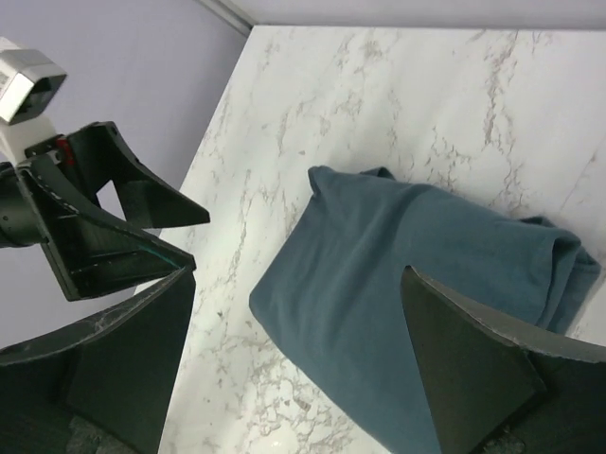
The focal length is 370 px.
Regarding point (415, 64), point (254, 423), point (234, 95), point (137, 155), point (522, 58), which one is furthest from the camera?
point (137, 155)

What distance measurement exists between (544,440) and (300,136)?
0.453 metres

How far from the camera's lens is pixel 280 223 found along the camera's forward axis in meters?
0.473

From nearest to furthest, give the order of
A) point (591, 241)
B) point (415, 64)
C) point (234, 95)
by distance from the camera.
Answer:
point (591, 241) < point (415, 64) < point (234, 95)

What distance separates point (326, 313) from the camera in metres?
0.315

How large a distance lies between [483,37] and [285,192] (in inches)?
10.67

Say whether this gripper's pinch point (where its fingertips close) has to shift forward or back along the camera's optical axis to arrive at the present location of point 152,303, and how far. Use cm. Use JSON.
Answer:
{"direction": "back", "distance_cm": 4.0}

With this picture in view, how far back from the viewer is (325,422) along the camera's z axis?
0.355 m

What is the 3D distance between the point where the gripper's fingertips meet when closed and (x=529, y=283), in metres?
0.171

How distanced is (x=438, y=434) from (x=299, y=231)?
0.287 metres

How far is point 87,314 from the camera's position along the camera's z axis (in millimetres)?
775

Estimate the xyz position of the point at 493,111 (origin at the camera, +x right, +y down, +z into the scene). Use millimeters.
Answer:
(164, -100, 313)

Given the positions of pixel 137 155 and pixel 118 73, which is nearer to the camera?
pixel 118 73

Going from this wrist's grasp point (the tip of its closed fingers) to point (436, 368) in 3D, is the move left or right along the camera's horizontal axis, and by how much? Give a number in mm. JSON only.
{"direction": "right", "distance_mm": 44}

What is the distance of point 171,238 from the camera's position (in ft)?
2.243

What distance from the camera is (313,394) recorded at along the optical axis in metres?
0.372

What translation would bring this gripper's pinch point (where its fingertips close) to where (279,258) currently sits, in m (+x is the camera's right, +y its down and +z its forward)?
(-0.021, 0.012, 0.242)

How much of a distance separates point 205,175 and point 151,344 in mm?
568

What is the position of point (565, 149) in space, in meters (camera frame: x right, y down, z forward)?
(0.193, -0.057, 0.268)

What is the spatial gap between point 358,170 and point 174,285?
12.09 inches

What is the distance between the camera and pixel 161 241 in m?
0.266

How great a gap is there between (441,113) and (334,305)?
0.205m

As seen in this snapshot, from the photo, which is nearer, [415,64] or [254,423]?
[415,64]

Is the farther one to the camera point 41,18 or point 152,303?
point 41,18

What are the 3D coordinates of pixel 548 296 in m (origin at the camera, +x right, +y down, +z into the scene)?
(0.156, 0.043, 0.230)

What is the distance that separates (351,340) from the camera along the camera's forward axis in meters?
0.296

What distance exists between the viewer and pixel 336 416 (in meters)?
0.347
